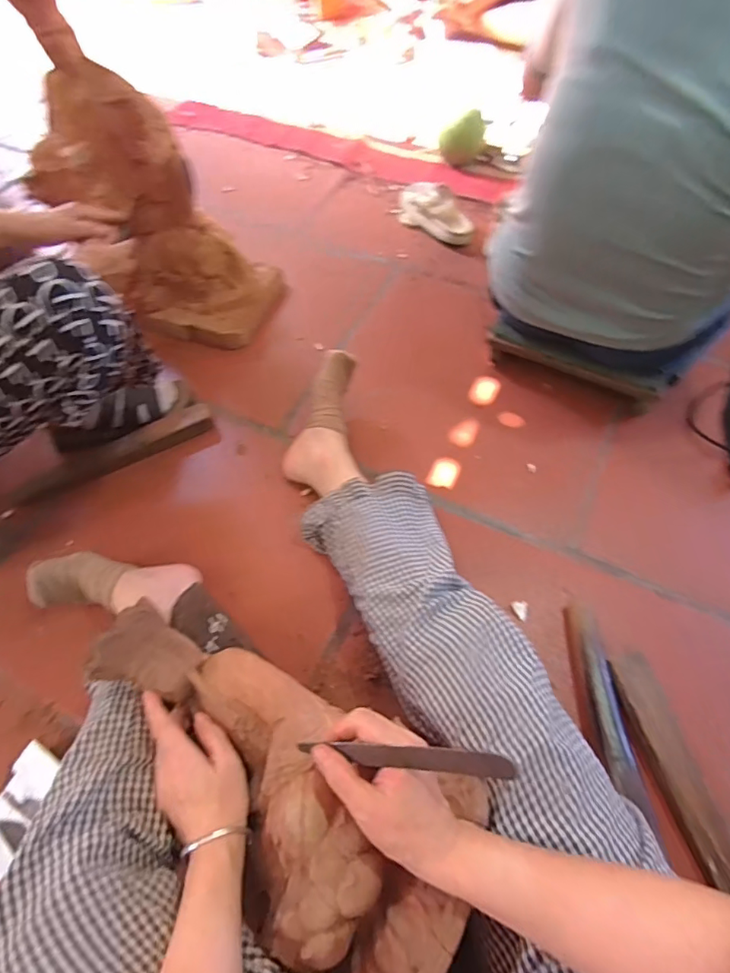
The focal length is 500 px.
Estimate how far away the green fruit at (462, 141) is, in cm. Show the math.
Opposite edges: (466, 112), (466, 166)
Actual size across the view ≈ 13.8 cm
Apparent size = 166 - 112 = 54 px
Distance from the camera = focal length × actual size / apparent size = 500 × 13.8 / 54 = 127.8 cm
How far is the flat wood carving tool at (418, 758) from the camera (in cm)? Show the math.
Opposite edges: (338, 753), (515, 767)
Actual size across the view ≈ 13.0 cm
Apparent size = √((515 - 338)² + (767 - 753)²) = 178 px
Distance from the camera = focal length × actual size / apparent size = 500 × 13.0 / 178 = 36.5 cm
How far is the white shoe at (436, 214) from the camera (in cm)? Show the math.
Opposite edges: (399, 194), (475, 230)
Actual size across the view ≈ 19.6 cm
Apparent size = √((475 - 399)² + (230 - 194)²) = 84 px
Distance from the camera = focal length × actual size / apparent size = 500 × 19.6 / 84 = 116.7 cm
